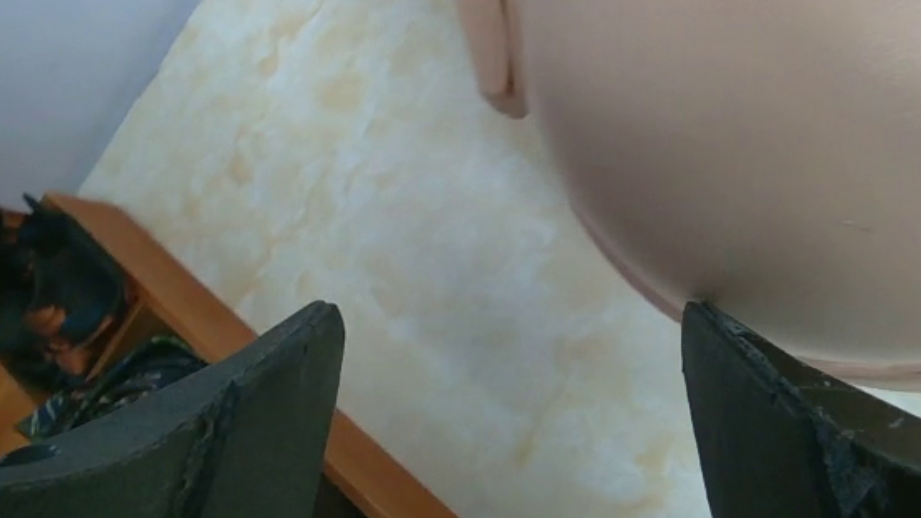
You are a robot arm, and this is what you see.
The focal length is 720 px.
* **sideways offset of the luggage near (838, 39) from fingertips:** 2.1 inches to the right.
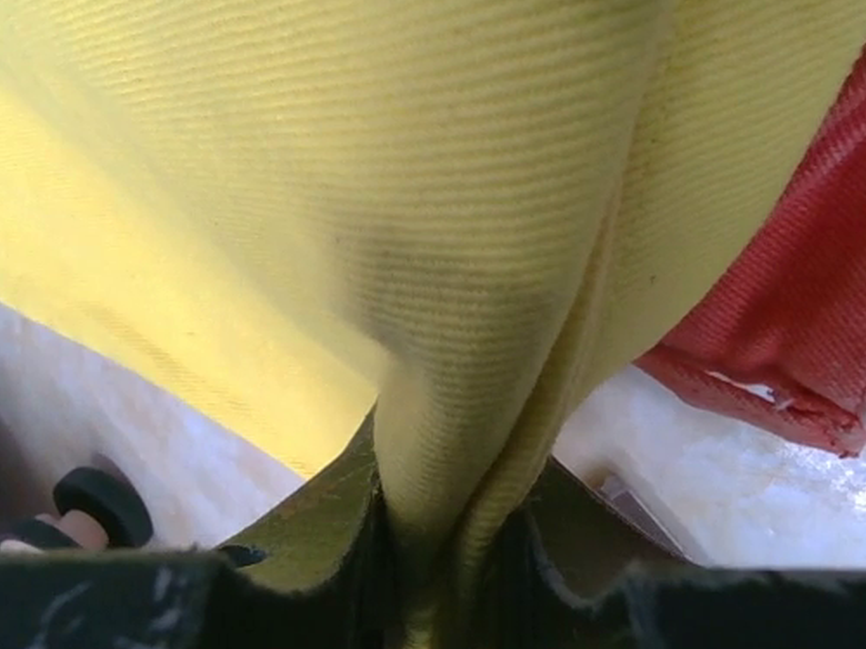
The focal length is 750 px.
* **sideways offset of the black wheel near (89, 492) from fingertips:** 7.3 inches to the left.
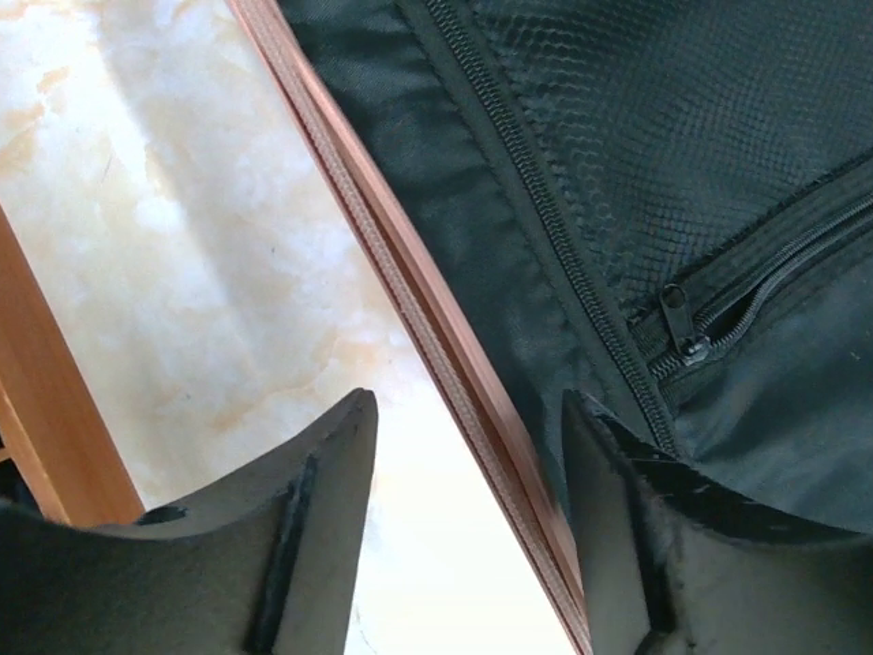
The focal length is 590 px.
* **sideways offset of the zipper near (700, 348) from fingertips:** 3.1 inches to the right.
